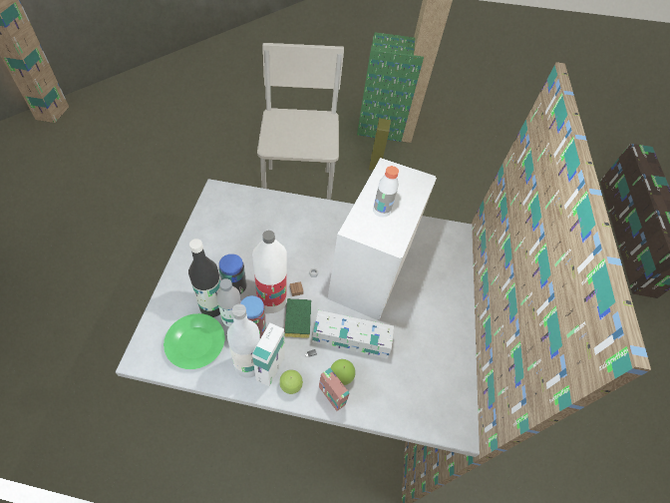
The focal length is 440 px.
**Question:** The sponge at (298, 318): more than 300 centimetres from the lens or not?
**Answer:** No

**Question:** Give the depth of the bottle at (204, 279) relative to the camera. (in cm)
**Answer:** Around 108 centimetres

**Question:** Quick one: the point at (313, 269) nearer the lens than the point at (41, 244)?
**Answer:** Yes

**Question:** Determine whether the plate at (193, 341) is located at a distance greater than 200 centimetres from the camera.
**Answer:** No

